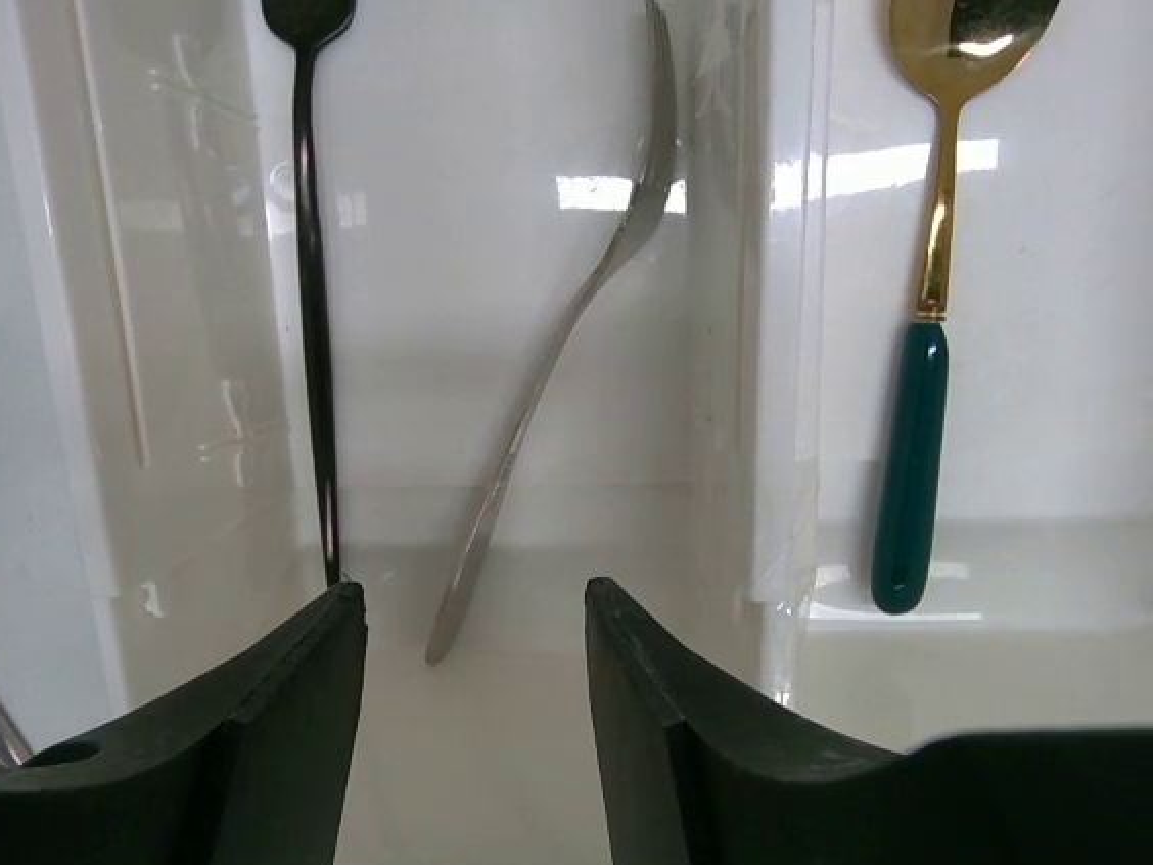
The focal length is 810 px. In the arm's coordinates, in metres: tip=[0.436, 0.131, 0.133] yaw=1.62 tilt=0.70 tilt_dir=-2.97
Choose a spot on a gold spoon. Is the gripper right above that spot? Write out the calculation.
Gold spoon: at (955, 46)
Spot straight below the gripper: (521, 500)
Gap right in the picture ≈ 0.106 m
Gap up in the picture ≈ 0.113 m
Picture right, in the arm's axes = (cos(yaw), sin(yaw)) = (cos(1.62), sin(1.62)) = (-0.049, 0.999)
Picture up, in the arm's axes = (-sin(yaw), cos(yaw)) = (-0.999, -0.049)
Move = gap right · picture right + gap up · picture up = 0.106 · (-0.049, 0.999) + 0.113 · (-0.999, -0.049) = (-0.118, 0.100) m
Target = tip + move = (0.436, 0.131) + (-0.118, 0.100) = (0.318, 0.231) m
Distance to move = √((-0.118)² + 0.100²) = 0.155 m
Lined up (within 0.02 m)? 0.155 ≥ 0.02, so no
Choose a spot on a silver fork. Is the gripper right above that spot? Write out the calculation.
Silver fork: at (651, 191)
Spot straight below the gripper: (521, 500)
Gap right in the picture ≈ 0.037 m
Gap up in the picture ≈ 0.086 m
Picture right, in the arm's axes = (cos(yaw), sin(yaw)) = (cos(1.62), sin(1.62)) = (-0.049, 0.999)
Picture up, in the arm's axes = (-sin(yaw), cos(yaw)) = (-0.999, -0.049)
Move = gap right · picture right + gap up · picture up = 0.037 · (-0.049, 0.999) + 0.086 · (-0.999, -0.049) = (-0.088, 0.033) m
Target = tip + move = (0.436, 0.131) + (-0.088, 0.033) = (0.348, 0.164) m
Distance to move = √((-0.088)² + 0.033²) = 0.094 m
Lined up (within 0.02 m)? 0.094 ≥ 0.02, so no
